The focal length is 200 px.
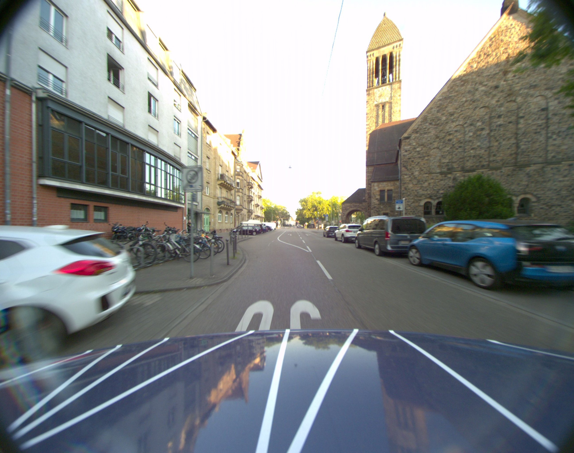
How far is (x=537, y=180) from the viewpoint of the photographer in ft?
55.6

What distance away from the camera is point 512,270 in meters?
3.94

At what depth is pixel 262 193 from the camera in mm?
78413

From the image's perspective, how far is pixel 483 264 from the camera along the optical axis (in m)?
4.52

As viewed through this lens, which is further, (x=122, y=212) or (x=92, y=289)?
(x=122, y=212)

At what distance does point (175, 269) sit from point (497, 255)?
8.58 meters

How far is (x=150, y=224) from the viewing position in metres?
17.0

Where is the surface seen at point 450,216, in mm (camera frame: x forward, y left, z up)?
(18028, -14520, 1111)

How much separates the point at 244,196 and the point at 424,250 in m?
46.6

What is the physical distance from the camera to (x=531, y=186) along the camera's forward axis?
17112mm

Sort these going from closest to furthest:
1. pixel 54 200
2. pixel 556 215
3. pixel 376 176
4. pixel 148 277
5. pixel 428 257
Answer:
pixel 148 277
pixel 428 257
pixel 54 200
pixel 556 215
pixel 376 176

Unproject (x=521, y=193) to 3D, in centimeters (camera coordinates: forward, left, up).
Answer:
(1742, -2021, 308)

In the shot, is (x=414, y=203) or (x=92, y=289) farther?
(x=414, y=203)

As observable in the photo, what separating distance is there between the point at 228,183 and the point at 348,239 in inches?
937

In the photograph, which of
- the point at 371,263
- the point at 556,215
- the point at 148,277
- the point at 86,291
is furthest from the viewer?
the point at 556,215

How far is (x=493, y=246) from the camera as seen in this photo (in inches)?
172

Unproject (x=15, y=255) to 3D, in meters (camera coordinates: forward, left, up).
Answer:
(2.23, 3.02, -0.30)

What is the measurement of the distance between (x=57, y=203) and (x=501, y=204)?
29.5 metres

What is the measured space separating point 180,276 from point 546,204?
27.1 m

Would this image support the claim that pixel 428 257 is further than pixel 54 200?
No

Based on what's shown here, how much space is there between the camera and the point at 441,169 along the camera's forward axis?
784 inches

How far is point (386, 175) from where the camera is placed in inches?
1007

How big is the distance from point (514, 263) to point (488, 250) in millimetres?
515
